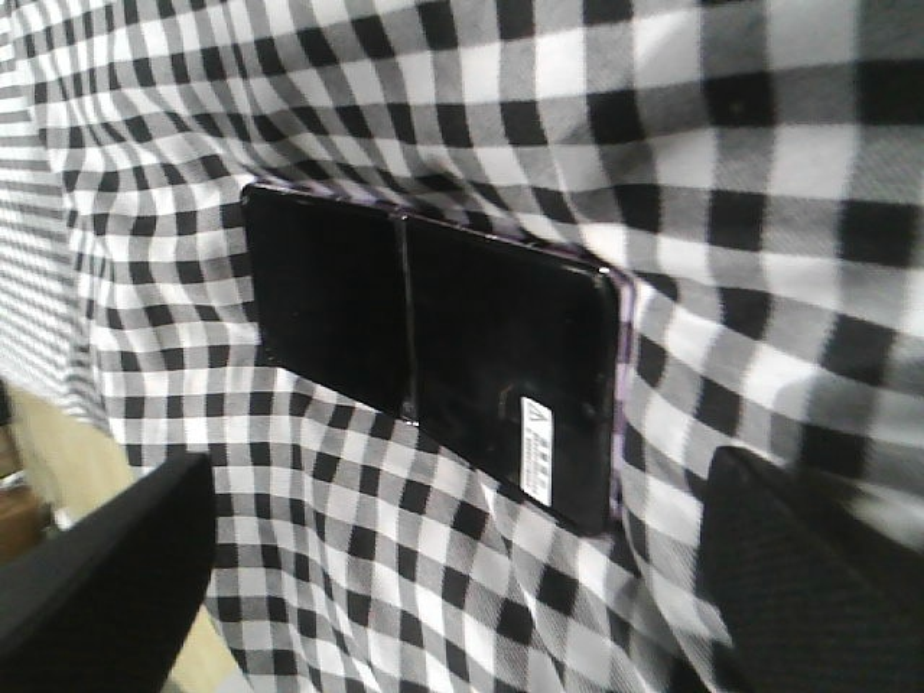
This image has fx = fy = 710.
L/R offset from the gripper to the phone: Right: 0.5 cm
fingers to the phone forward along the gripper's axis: 7.7 cm
